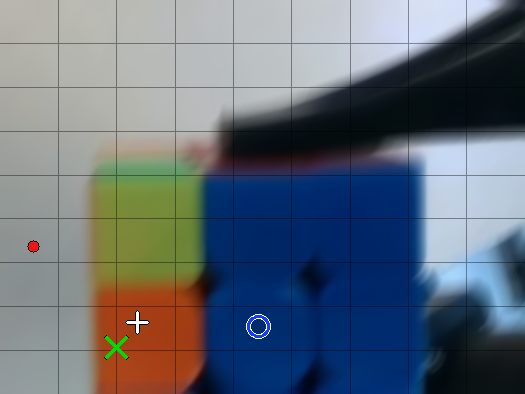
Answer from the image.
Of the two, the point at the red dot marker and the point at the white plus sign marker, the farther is the point at the red dot marker.
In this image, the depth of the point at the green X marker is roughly 154mm.
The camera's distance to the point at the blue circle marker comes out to 154mm.
